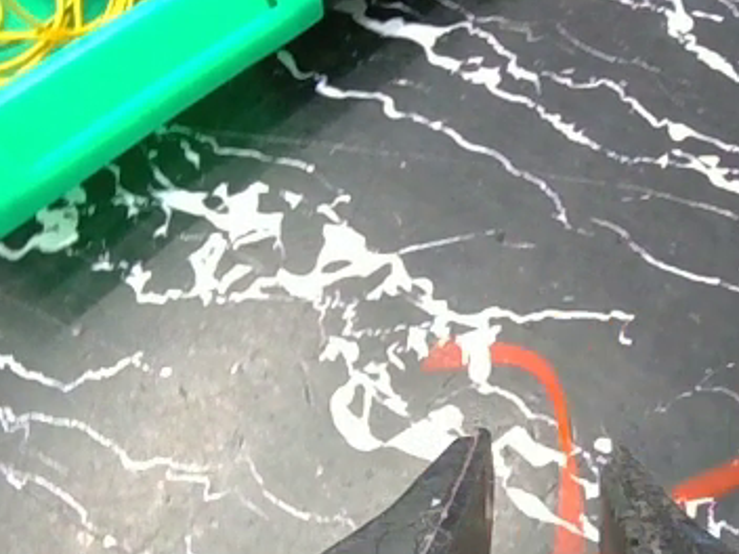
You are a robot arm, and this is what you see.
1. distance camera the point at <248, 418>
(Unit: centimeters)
25.0 centimeters
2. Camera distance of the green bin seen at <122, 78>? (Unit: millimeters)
270 millimeters
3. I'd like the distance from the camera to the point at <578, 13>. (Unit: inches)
13.3 inches
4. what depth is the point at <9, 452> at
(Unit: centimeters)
24.9 centimeters
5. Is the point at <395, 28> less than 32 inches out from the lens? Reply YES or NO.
YES
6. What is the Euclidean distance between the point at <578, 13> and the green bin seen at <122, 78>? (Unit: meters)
0.165 meters
